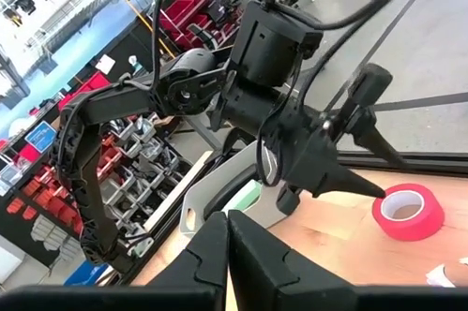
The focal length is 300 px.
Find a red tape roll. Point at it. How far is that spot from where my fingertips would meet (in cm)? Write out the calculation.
Where the fingertips would meet: pixel (225, 222), depth ≈ 10.9 cm
Red tape roll: pixel (407, 212), depth ≈ 32.6 cm
Ahead = object depth - fingertip depth = 32.6 - 10.9 = 21.7 cm
Right of the fingertips ≈ 22.0 cm
Down from the fingertips ≈ 2.6 cm
Straight-line distance = √(ahead² + right² + down²) = √(21.7² + 22.0² + 2.6²) = 31.0 cm
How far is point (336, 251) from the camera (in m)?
0.37
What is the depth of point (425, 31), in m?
2.14
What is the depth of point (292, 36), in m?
0.28
